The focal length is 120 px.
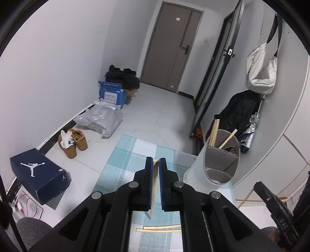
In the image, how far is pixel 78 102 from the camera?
90.9cm

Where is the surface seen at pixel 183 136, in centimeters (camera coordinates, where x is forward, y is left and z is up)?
(126.6, -31.0, -4.2)

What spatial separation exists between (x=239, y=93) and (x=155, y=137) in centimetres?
81.7

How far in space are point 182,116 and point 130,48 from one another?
4.364 feet

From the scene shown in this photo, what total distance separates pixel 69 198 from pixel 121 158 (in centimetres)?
52.3

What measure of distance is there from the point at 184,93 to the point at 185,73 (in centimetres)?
45.4

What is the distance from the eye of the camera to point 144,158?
367 mm

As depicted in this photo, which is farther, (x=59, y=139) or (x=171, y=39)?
(x=171, y=39)

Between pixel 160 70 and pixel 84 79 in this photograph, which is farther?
pixel 160 70

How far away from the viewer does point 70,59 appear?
589 millimetres

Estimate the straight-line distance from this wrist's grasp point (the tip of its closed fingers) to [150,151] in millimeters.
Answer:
267

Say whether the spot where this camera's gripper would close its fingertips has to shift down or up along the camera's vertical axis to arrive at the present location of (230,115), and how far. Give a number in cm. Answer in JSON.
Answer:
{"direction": "up", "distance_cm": 12.1}

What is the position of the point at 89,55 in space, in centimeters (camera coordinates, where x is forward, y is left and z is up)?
(76.8, 57.0, 67.1)

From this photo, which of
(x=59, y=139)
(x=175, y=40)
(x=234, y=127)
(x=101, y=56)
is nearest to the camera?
(x=234, y=127)

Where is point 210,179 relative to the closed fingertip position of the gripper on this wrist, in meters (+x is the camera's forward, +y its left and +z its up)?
(0.101, -0.124, -0.071)

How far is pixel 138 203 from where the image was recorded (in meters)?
0.061

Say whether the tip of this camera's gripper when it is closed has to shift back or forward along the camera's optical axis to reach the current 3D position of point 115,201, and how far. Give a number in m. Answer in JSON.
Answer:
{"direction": "back", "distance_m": 0.074}

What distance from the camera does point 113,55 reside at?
115.5 centimetres

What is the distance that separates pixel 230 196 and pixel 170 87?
244.1cm

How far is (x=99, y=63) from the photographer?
96.9 cm

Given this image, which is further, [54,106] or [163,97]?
[163,97]

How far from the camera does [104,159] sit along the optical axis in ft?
2.590

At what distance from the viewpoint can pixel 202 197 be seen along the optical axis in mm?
64

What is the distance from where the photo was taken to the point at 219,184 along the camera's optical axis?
227 millimetres

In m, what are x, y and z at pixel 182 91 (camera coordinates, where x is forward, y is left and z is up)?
(2.430, -0.608, 0.873)

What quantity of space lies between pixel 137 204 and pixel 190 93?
103.19 inches

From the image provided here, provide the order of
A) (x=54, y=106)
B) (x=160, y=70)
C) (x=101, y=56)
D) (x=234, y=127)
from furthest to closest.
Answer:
(x=160, y=70) → (x=101, y=56) → (x=54, y=106) → (x=234, y=127)
